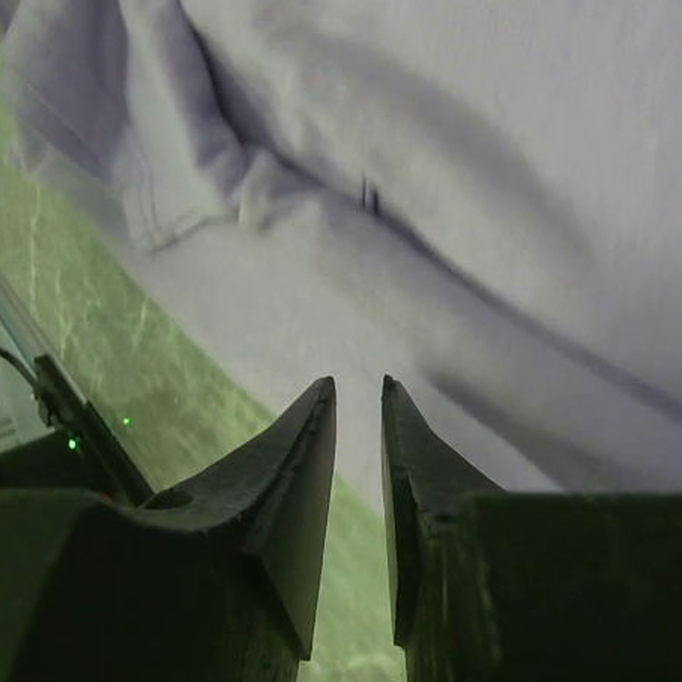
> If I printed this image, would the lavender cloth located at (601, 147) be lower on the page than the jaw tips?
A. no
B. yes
A
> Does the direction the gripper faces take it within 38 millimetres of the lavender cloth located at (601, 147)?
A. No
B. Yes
A
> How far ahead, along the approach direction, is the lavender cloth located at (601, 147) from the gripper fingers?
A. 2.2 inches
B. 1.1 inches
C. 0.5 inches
C
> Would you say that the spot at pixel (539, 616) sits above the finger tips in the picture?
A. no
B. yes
A
